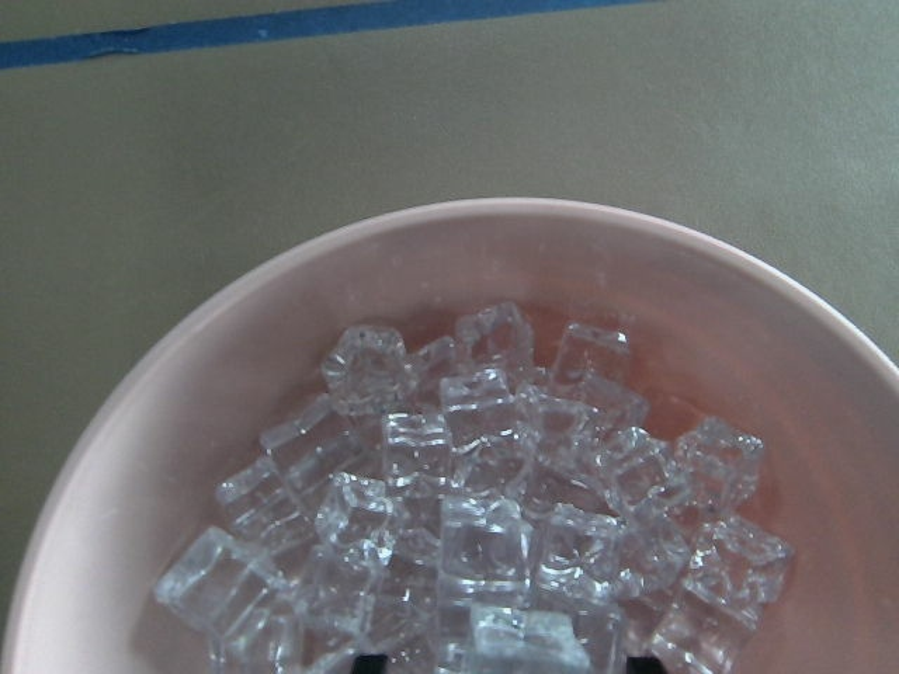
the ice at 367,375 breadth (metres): 0.022
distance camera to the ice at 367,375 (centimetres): 18.3
